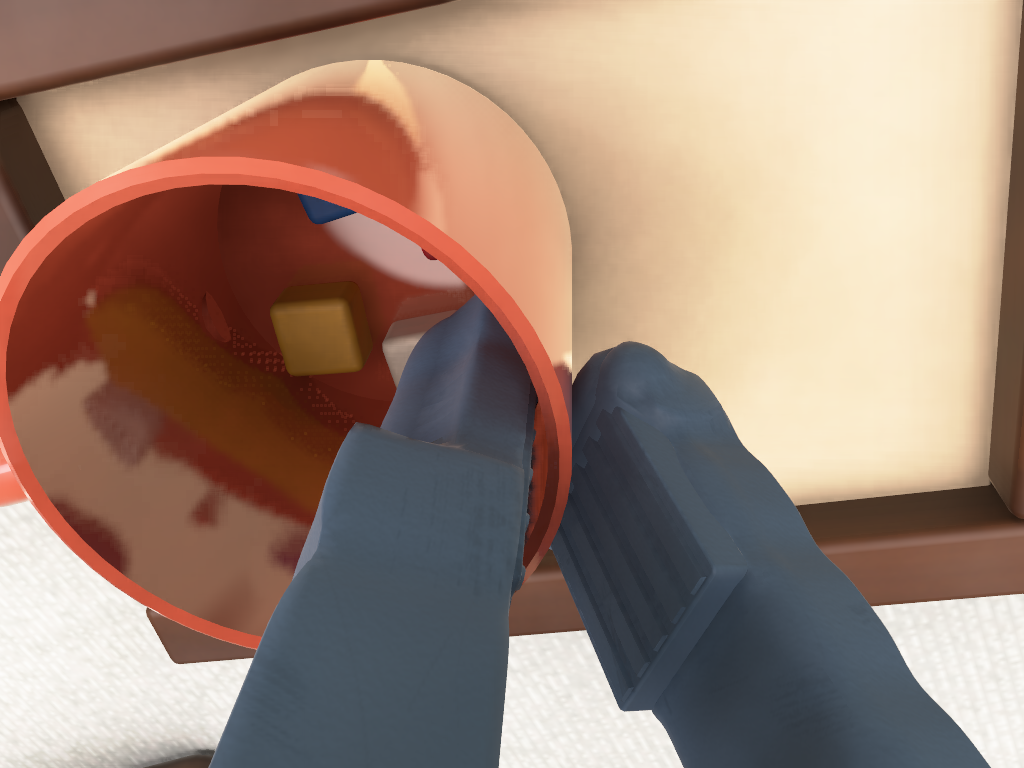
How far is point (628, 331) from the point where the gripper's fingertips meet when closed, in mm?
37

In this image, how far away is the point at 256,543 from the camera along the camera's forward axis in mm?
144

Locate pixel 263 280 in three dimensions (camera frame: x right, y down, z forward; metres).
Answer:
(-0.050, -0.021, 0.174)

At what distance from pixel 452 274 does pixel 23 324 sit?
79 millimetres

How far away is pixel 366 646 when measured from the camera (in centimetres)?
6.9

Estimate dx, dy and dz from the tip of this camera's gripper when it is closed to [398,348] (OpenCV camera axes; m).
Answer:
(-0.023, -0.004, 0.016)

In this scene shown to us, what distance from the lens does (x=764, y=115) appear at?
15.5 centimetres

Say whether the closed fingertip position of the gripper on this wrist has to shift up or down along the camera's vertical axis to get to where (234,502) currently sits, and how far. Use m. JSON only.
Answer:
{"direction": "down", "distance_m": 0.023}

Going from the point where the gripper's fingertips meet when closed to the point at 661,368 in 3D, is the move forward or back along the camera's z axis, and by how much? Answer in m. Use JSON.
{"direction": "back", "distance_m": 0.025}

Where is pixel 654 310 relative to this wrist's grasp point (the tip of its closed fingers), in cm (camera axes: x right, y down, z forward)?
(2.8, -1.2, 2.5)

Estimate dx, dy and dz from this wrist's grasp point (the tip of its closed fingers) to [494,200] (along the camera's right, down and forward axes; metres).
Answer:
(-0.003, -0.021, -0.035)

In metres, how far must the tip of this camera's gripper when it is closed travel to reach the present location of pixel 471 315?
0.022

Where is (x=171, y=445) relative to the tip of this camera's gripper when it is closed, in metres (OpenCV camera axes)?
(-0.058, 0.013, -0.005)

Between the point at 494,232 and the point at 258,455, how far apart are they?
76 millimetres

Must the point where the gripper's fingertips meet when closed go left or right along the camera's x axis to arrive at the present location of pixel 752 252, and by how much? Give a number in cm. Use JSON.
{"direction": "right", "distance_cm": 4.5}

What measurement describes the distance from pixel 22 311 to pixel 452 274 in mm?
80

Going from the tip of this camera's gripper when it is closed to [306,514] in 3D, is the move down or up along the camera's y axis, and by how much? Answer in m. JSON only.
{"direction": "down", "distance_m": 0.026}

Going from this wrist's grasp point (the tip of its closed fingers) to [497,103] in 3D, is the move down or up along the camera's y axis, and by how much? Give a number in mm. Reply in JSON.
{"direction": "up", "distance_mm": 48}

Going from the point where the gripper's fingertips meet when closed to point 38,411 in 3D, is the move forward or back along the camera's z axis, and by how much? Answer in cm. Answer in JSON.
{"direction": "back", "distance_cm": 3.2}

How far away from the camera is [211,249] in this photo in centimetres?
16.8
